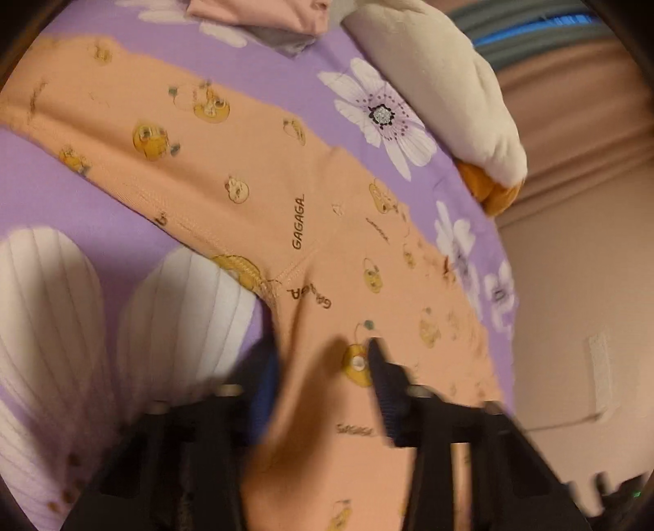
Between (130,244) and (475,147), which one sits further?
(475,147)

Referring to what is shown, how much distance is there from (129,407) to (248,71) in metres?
0.313

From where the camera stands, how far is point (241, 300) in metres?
0.097

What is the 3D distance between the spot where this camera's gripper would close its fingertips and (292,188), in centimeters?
8.9

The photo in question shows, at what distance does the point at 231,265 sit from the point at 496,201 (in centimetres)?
62.5

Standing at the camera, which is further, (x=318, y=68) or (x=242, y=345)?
(x=318, y=68)

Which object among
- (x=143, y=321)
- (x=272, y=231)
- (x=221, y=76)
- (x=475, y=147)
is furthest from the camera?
(x=475, y=147)

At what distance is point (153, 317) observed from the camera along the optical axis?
0.073 m

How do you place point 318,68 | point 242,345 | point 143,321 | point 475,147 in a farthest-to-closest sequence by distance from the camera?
1. point 475,147
2. point 318,68
3. point 242,345
4. point 143,321

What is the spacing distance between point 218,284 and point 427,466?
0.305 feet

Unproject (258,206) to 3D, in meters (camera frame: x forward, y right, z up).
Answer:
(0.115, -0.033, 0.035)

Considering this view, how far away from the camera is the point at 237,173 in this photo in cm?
11.0

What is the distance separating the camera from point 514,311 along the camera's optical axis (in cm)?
72.5

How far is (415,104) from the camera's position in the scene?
385 mm

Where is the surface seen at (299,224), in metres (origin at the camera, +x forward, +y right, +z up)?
(0.131, -0.015, 0.029)

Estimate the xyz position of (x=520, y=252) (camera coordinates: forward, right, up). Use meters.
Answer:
(1.175, 1.169, 0.161)

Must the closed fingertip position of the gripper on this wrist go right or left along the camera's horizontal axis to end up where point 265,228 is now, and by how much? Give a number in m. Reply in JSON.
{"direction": "left", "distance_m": 0.029}

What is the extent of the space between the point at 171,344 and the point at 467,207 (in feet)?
2.019

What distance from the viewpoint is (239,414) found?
66mm

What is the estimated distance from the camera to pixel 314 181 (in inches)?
6.03

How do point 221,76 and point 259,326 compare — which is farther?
point 221,76

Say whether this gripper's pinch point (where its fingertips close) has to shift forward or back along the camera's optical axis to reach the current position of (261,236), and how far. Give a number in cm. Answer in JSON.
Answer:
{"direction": "back", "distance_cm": 2.0}

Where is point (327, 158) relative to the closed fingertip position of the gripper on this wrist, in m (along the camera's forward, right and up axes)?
(0.044, 0.001, 0.126)

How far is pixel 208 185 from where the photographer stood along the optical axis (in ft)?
0.316

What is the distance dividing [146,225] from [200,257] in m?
0.027

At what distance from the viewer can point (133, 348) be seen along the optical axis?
0.065m

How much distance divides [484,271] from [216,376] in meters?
0.696
